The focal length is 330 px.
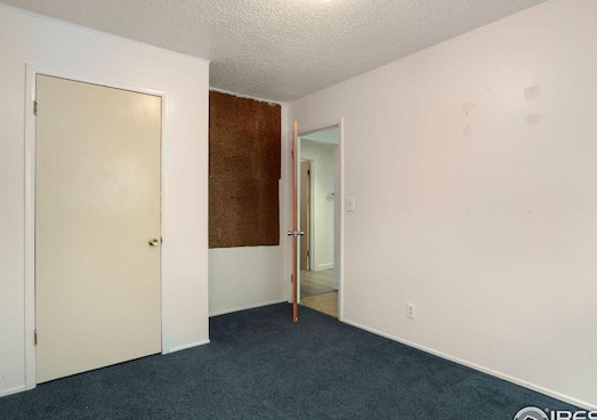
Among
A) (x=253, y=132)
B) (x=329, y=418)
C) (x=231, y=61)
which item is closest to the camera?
(x=329, y=418)

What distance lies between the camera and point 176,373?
2.30 metres

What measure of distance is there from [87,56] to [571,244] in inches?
135

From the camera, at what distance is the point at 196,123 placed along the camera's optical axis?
285cm

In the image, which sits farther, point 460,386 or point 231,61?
point 231,61

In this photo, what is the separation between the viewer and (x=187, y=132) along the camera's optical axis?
2.80 m

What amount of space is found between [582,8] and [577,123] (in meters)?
0.66

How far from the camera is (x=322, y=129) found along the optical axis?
3706 millimetres

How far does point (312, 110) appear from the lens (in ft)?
12.6

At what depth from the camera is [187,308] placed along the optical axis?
277 centimetres

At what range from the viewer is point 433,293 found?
2.69m

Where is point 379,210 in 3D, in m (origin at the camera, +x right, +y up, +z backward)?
(0.75, -0.01, -3.10)

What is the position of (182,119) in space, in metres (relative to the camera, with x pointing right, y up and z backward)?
(-0.99, 0.76, -2.76)

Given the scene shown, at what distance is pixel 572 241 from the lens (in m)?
2.02

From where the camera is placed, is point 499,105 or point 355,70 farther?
point 355,70

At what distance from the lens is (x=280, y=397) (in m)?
2.02

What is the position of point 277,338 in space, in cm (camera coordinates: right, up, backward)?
(-19, -118, -297)

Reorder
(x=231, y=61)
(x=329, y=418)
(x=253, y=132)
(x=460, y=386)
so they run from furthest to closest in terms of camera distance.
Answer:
(x=253, y=132) → (x=231, y=61) → (x=460, y=386) → (x=329, y=418)

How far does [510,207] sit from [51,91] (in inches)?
126

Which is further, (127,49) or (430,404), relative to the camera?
(127,49)

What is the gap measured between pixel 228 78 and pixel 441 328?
2995mm

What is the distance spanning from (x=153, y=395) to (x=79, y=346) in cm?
72

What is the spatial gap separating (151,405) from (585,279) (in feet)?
8.78
